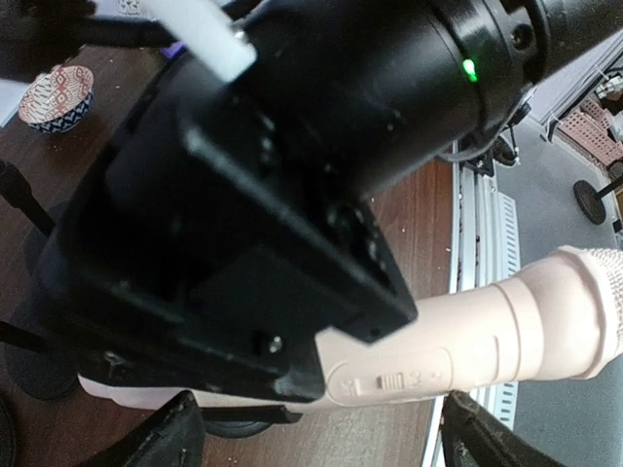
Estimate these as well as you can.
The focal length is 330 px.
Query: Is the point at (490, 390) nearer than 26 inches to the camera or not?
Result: yes
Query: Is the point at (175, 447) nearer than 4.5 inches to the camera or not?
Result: yes
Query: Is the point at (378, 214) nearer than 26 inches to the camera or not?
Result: yes
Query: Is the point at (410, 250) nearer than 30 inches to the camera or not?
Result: yes
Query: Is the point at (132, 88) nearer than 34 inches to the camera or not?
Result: yes
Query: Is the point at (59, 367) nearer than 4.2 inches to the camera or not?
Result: no
